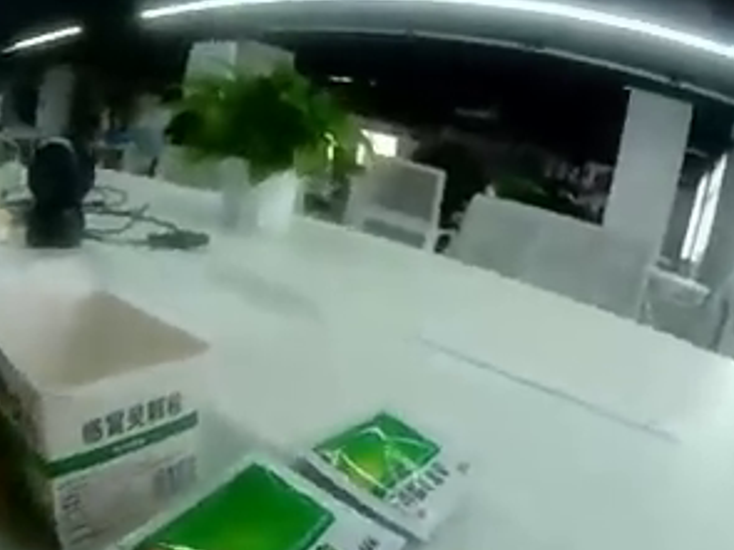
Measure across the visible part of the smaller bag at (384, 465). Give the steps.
True span ~ 6.7 cm
Endpoints: (331, 435), (454, 505)
Span in pixels = sqrt((454 - 331)**2 + (505 - 435)**2) = 142 px
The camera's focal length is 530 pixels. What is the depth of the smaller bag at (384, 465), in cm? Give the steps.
Depth = focal length * true span / span in pixels = 530 * 6.7 / 142 = 25.0 cm
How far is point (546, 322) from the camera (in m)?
0.74
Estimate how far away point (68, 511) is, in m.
0.16
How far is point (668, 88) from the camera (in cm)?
354.7
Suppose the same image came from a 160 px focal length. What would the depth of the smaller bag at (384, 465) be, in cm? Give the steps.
Depth = focal length * true span / span in pixels = 160 * 6.7 / 142 = 7.5 cm
